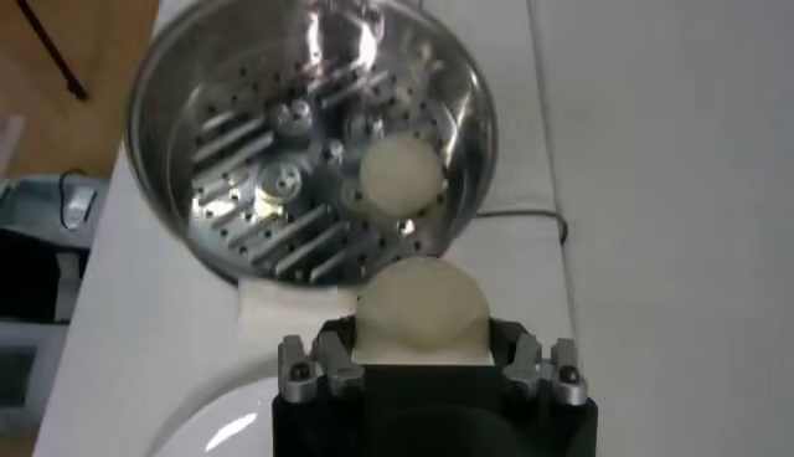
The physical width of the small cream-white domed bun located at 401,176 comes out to 7.5 centimeters.
